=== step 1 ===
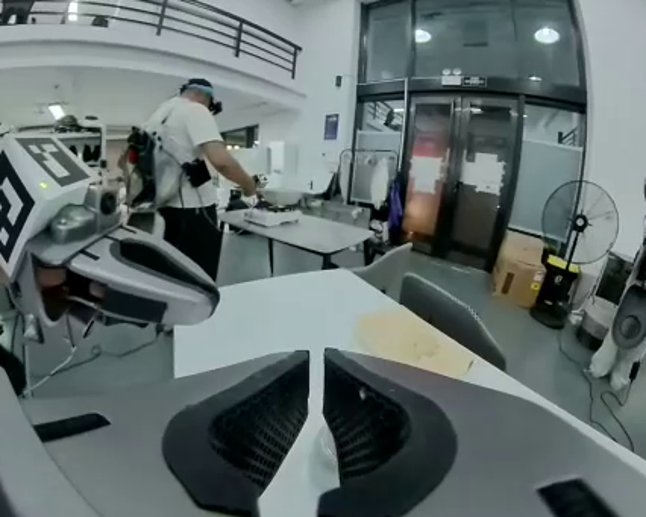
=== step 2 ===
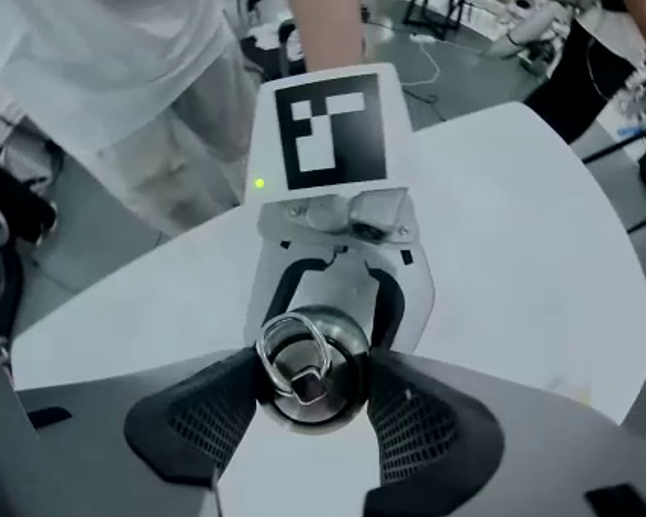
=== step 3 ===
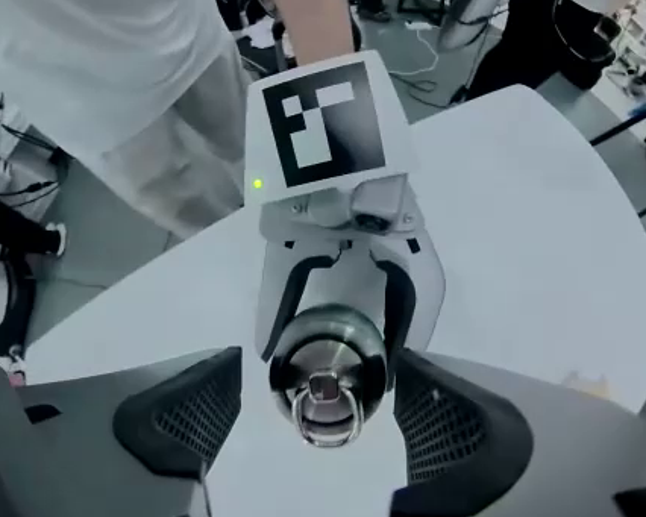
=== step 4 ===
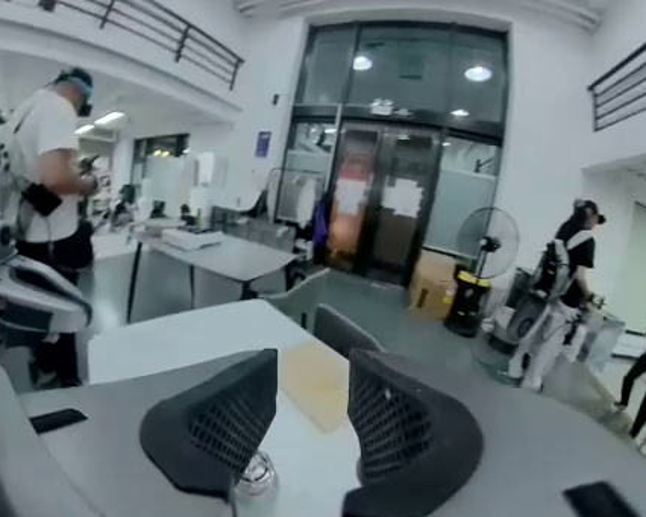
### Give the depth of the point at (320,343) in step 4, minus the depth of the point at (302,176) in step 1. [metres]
-3.37 m

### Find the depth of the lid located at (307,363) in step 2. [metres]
0.10 m

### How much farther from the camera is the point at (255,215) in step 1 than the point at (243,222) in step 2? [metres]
1.20 m

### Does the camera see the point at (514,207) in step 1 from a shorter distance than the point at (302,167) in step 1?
yes

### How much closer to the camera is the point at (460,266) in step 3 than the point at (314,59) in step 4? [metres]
2.92 m

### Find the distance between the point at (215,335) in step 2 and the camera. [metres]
0.22 m

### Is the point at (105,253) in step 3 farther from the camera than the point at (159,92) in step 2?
yes

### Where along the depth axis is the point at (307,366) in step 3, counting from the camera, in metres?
0.10 m

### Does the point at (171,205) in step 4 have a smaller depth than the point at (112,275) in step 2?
no

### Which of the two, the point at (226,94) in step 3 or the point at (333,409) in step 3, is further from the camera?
the point at (226,94) in step 3

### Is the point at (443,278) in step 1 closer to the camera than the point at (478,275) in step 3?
no

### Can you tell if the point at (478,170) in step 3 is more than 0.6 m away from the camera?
no

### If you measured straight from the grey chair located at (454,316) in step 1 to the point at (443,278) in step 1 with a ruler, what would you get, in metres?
2.37 m

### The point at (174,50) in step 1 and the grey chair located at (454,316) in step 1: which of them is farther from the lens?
the point at (174,50) in step 1

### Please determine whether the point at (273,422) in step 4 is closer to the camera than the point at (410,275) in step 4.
yes

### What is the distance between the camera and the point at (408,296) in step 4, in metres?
3.05 m

